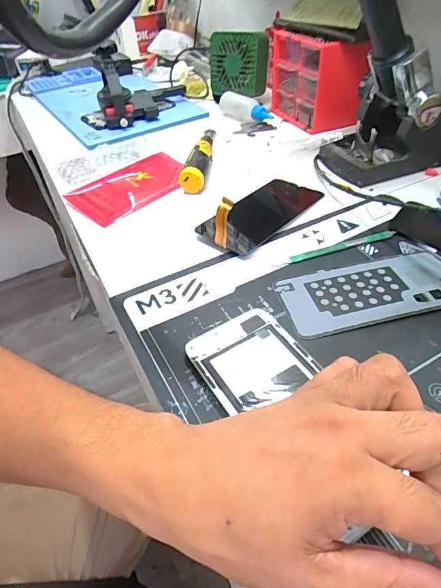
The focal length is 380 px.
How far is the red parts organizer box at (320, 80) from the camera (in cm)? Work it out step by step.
Edges: (312, 36), (312, 134)
Real span across the line of sight ≈ 15.3 cm
Span in pixels = 134 − 36 = 98 px
Distance = focal length × real span ÷ span in pixels = 380 × 15.3 ÷ 98 = 59.3 cm
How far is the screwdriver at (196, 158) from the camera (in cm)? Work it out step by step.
Edges: (208, 129), (187, 194)
Real span across the line of sight ≈ 9.4 cm
Span in pixels = √((208 − 187)² + (194 − 129)²) = 68 px
Distance = focal length × real span ÷ span in pixels = 380 × 9.4 ÷ 68 = 52.5 cm
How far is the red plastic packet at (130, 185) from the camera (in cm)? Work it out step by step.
Edges: (80, 213), (180, 164)
Real span across the line of sight ≈ 14.6 cm
Span in pixels = √((180 − 80)² + (213 − 164)²) = 111 px
Distance = focal length × real span ÷ span in pixels = 380 × 14.6 ÷ 111 = 50.0 cm
